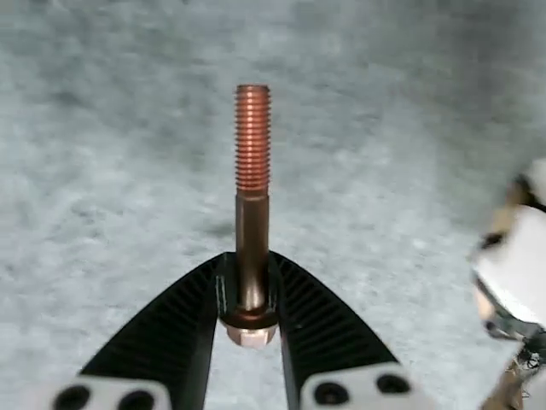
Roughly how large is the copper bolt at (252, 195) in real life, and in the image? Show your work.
Physical span ≈ 6.8 cm
Edges: (252, 84), (252, 311)
Apparent span = 311 − 84 = 227 px
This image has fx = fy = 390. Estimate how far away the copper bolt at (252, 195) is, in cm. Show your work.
Depth = focal length × physical span / apparent span = 390 × 6.8 / 227 = 11.7 cm
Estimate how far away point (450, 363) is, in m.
0.24
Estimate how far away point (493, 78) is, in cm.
16.7
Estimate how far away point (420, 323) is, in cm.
22.0
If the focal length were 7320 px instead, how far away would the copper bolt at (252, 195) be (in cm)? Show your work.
Depth = focal length × physical span / apparent span = 7320 × 6.8 / 227 = 219.3 cm
